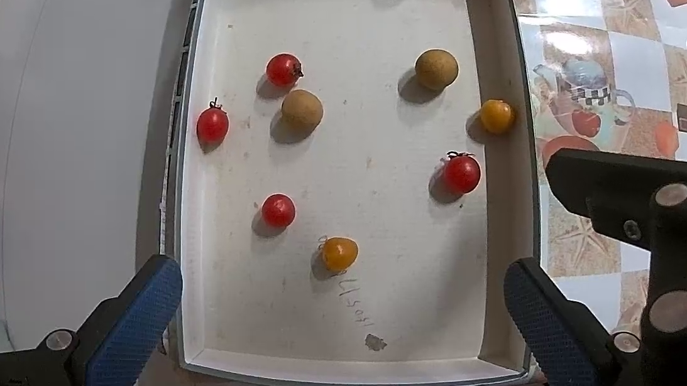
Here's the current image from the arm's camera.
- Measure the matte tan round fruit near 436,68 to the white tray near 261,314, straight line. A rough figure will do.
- roughly 189 mm
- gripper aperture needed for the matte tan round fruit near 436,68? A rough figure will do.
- roughly 25 mm
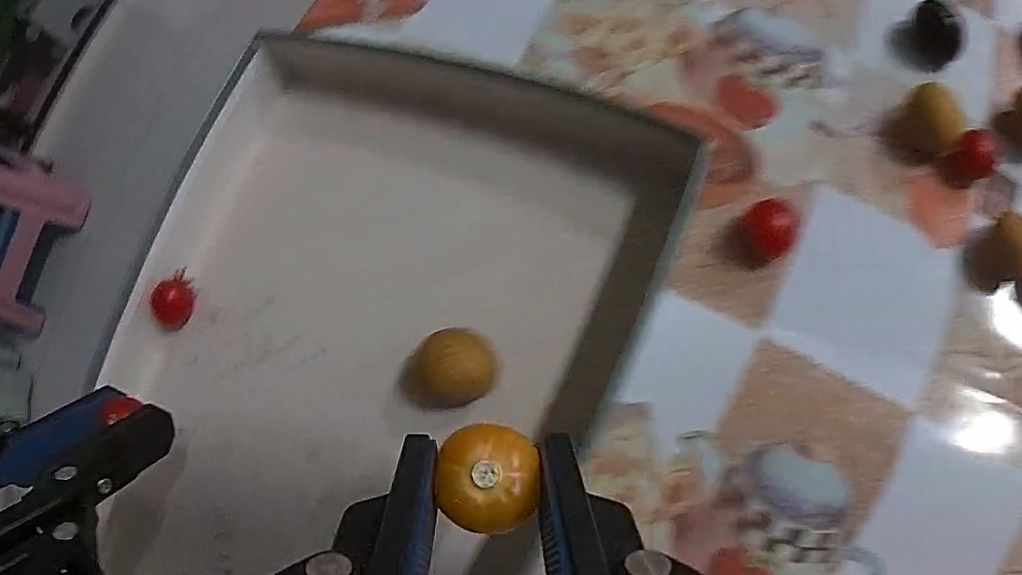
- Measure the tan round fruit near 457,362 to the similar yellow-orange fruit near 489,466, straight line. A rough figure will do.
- roughly 88 mm
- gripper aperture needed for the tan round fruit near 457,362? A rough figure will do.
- roughly 28 mm
